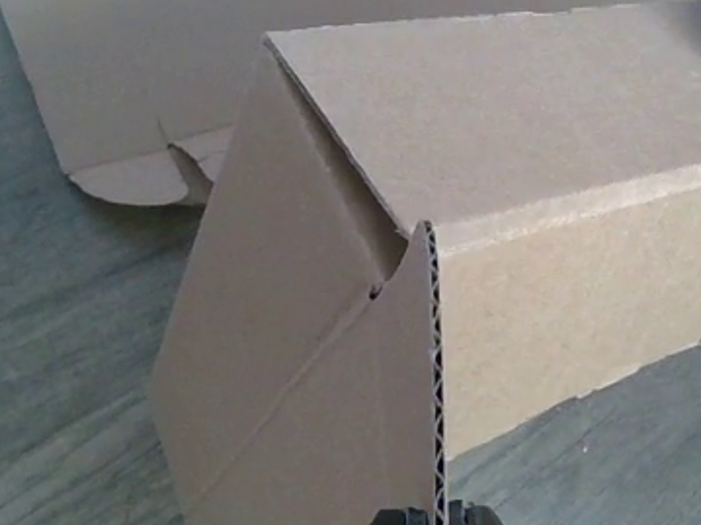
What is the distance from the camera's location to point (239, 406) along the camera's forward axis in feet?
0.766

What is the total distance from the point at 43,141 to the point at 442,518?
1.402ft

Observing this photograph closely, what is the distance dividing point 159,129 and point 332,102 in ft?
1.100

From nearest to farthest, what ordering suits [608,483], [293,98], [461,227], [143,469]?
[461,227] → [293,98] → [143,469] → [608,483]

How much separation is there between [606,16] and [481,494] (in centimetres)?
29.4

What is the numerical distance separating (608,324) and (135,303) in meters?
0.306

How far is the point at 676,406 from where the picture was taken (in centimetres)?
46.1

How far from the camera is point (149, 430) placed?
405mm

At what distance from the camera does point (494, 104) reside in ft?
0.530

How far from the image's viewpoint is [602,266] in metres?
0.161

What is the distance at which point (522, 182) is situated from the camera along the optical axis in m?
0.146

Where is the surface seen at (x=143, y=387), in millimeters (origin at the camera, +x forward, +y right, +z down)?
(413, -107, 66)

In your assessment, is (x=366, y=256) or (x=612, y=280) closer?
(x=366, y=256)

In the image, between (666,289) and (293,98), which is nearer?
(293,98)

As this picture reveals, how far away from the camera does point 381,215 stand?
5.63 inches

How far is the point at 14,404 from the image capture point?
1.309 ft

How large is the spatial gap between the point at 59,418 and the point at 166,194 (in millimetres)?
128

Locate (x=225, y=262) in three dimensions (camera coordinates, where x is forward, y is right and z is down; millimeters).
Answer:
(216, -34, 0)

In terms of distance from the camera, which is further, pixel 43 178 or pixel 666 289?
pixel 43 178

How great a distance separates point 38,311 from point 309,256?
0.300 m

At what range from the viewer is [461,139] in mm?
151

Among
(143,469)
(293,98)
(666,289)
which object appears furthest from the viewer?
(143,469)

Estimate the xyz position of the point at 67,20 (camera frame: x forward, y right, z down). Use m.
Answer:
(0.484, -0.171, -0.147)
